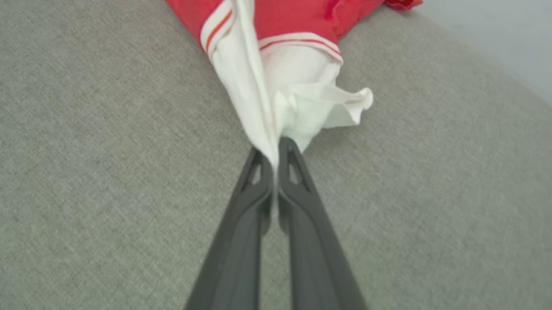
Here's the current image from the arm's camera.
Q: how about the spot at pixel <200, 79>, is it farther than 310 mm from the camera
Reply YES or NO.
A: NO
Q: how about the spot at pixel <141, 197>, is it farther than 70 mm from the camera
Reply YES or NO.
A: YES
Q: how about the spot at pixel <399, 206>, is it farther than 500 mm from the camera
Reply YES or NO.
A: NO
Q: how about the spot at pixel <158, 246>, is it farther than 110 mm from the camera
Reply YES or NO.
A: YES
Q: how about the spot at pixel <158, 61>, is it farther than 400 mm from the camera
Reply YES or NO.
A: NO
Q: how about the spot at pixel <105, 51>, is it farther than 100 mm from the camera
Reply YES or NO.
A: YES
